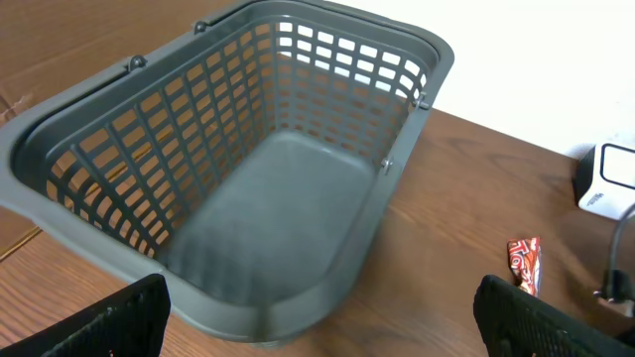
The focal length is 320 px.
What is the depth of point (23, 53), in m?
0.402
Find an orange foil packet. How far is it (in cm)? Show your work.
Location: (523, 249)
Opposite edges: (510, 266), (540, 266)
Size in the image = 540 - 510 = 30 px
Real size ≈ 4.3 cm
Distance from the camera = focal length × real size / size in the image = 320 × 4.3 / 30 = 45.9 cm
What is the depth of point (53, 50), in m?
0.429
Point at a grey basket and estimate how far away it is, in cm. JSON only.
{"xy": [221, 153], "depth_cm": 51.9}
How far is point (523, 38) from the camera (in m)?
0.596
